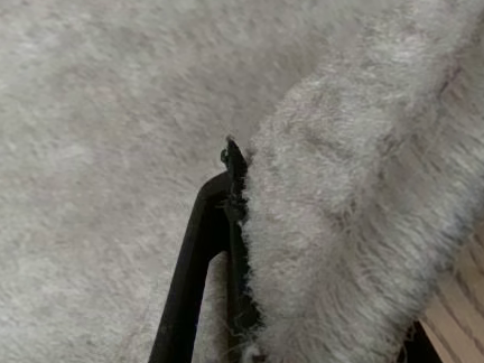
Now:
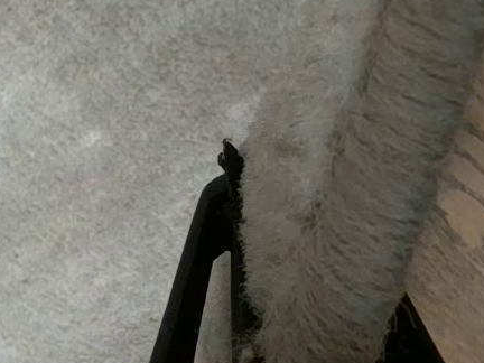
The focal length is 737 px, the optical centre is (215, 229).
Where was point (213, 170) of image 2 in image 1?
[182, 220]
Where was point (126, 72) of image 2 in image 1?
[121, 98]
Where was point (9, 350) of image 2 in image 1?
out of view
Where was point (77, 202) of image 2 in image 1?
[44, 207]
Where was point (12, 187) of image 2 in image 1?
out of view
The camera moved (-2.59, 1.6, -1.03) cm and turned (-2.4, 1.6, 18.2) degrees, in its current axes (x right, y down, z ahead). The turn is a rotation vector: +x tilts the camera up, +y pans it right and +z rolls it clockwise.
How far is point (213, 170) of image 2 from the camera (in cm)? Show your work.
Same point in image 1: (182, 220)
Lens distortion: small
Without the rotation = (182, 220) rotated by (2.4, -1.6, -18.2) degrees = (156, 204)
Shift in x = 156 - 213 = -57 px
Pixels from centre = 156 - 215 = -59 px
Depth = (focal length × move right - pixels from centre × move ahead) / shift = (737 × (-2.59) - (-59) × (-1.03)) / (-57) = (-1908.83 - 60.77) / (-57) = -1969.6 / (-57) = 34.6 cm
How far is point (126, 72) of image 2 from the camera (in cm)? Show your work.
Same point in image 1: (121, 98)
Lens distortion: small
Without the rotation = (121, 98) rotated by (2.4, -1.6, -18.2) degrees = (58, 105)
Shift in x = 58 - 126 = -68 px
Pixels from centre = 58 - 215 = -157 px
Depth = (focal length × move right - pixels from centre × move ahead) / shift = (737 × (-2.59) - (-157) × (-1.03)) / (-68) = (-1908.83 - 161.71) / (-68) = -2070.54 / (-68) = 30.4 cm
